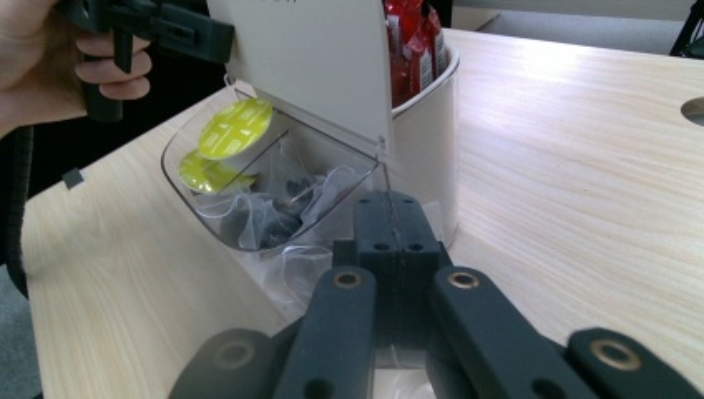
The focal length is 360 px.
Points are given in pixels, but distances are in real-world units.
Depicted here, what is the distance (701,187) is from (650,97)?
0.390 feet

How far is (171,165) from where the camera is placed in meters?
0.236

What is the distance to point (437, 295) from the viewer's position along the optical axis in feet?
0.228

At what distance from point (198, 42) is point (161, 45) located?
0.131ft

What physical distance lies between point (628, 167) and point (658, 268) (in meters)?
0.094

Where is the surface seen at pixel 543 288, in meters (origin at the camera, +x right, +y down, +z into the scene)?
(0.121, 0.056, 0.227)

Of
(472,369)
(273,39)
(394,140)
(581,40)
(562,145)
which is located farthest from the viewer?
(581,40)

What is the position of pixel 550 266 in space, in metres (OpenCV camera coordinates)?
(0.131, 0.045, 0.236)

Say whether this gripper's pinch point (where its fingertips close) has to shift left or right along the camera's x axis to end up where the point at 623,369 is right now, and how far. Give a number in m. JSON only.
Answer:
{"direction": "right", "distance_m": 0.029}

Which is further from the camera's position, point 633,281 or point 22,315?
point 22,315

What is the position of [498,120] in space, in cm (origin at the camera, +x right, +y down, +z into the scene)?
(14.6, -7.7, 35.6)

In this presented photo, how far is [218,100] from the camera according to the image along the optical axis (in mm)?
545

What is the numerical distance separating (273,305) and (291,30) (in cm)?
18.5

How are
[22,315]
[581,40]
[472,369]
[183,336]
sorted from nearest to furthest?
[472,369] → [183,336] → [22,315] → [581,40]

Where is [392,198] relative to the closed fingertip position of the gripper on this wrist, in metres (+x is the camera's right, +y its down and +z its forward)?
(0.004, -0.007, 0.003)

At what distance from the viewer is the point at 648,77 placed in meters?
0.351

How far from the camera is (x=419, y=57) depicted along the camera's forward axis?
0.516 feet

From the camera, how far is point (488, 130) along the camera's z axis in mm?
348

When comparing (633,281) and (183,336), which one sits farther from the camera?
(183,336)

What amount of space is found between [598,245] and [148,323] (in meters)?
0.331

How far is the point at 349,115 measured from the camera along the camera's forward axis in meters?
0.167

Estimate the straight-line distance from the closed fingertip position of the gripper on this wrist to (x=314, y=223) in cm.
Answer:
6.8

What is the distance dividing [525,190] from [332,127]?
0.181 m

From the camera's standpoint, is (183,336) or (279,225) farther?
(183,336)

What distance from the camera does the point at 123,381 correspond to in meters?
0.248

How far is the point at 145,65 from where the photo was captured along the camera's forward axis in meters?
0.271

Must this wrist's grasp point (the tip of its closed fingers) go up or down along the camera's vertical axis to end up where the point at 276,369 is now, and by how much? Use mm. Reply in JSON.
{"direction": "down", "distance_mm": 20}
